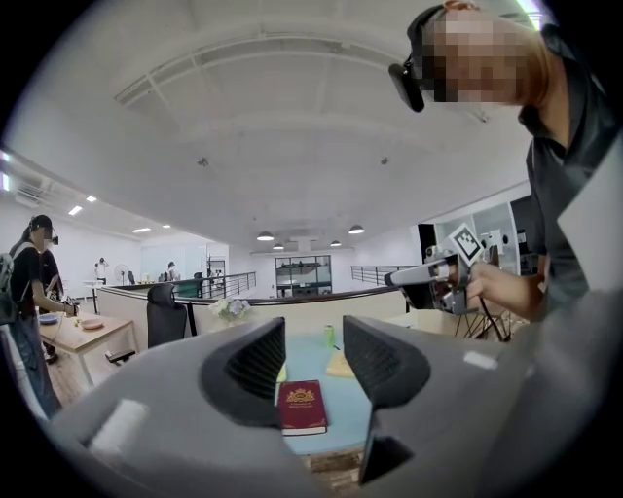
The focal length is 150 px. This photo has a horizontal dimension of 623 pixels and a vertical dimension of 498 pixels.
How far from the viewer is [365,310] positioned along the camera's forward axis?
3.475 ft

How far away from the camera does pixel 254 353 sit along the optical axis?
72 mm

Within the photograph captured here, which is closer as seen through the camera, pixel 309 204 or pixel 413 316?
pixel 413 316

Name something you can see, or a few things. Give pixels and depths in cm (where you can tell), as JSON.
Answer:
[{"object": "red book", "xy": [303, 407]}, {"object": "tan book", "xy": [340, 366], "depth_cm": 54.3}]

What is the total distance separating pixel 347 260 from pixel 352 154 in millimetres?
5575

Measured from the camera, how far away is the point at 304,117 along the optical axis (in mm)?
1939

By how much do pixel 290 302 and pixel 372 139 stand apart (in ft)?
10.355

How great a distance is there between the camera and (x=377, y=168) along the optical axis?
10.429 ft

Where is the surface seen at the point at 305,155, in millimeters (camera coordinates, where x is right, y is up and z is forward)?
(-156, 1893, 2760)

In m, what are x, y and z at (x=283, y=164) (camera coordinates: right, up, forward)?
(-0.642, 1.804, 2.979)

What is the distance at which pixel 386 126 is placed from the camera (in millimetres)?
2080

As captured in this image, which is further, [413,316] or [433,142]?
[433,142]

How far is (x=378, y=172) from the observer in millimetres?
3310

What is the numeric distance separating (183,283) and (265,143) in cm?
343.1

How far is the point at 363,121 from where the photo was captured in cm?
201.1

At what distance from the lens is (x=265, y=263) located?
7696mm

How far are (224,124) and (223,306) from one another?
9.052ft

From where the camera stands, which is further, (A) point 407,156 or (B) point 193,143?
(A) point 407,156
